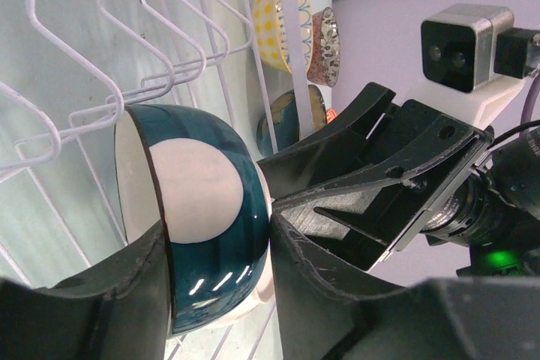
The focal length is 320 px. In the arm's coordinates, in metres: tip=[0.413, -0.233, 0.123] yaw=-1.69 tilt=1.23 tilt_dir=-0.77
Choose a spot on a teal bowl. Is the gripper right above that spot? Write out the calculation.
Teal bowl: pixel (203, 217)
Spot straight below the gripper: (78, 207)
Error right in the image: about -0.028 m (measured parallel to the ground, though from here the point appears right of the landing spot)
Error up in the image: about 0.005 m (measured parallel to the ground, though from here the point appears below the landing spot)
Image right, in the arm's axes = (cos(yaw), sin(yaw)) = (cos(-1.69), sin(-1.69)) = (-0.119, -0.993)
Image up, in the arm's axes = (-sin(yaw), cos(yaw)) = (0.993, -0.119)
Move = error right * image right + error up * image up = -0.028 * (-0.119, -0.993) + 0.005 * (0.993, -0.119) = (0.008, 0.027) m
Target = tip + move = (0.413, -0.233) + (0.008, 0.027) = (0.421, -0.206) m
Distance to move = sqrt(0.008^2 + 0.027^2) = 0.028 m
Lined up (within 0.02 m)? 0.028 >= 0.02, so no
